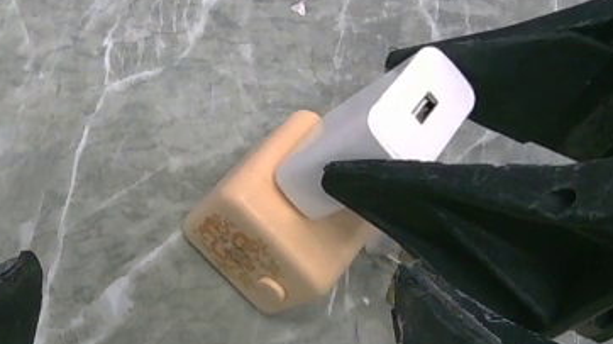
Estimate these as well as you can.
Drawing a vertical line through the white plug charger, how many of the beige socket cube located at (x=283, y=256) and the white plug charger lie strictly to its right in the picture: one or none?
none
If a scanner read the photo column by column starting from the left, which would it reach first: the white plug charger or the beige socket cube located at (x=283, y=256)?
the beige socket cube
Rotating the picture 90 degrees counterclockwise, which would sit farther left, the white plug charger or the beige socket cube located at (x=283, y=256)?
the white plug charger
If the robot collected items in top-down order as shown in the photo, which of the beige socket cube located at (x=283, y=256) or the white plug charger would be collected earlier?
the white plug charger
